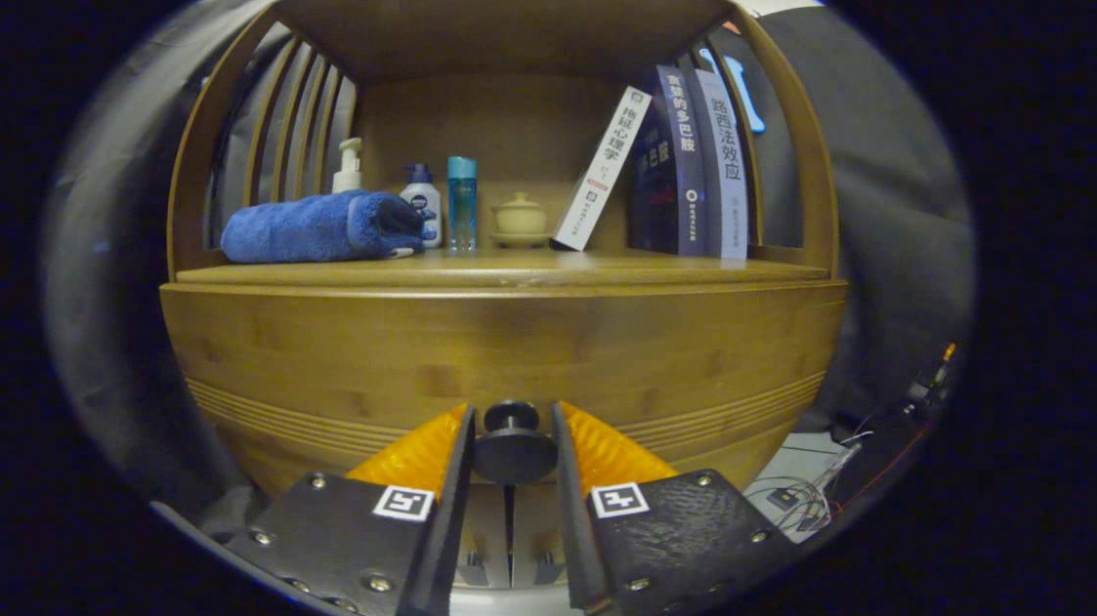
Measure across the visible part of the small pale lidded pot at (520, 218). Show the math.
Actual size ≈ 6.8 cm
Edges: (494, 220), (547, 220)
Apparent size = 547 - 494 = 53 px
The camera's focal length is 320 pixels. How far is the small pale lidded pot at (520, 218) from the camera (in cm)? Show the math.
Distance from the camera = focal length * actual size / apparent size = 320 * 6.8 / 53 = 41.1 cm
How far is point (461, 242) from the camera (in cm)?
42.3
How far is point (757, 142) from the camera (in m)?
0.538
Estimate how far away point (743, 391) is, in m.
0.179
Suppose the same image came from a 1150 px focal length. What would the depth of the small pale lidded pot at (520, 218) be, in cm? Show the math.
Distance from the camera = focal length * actual size / apparent size = 1150 * 6.8 / 53 = 147.5 cm
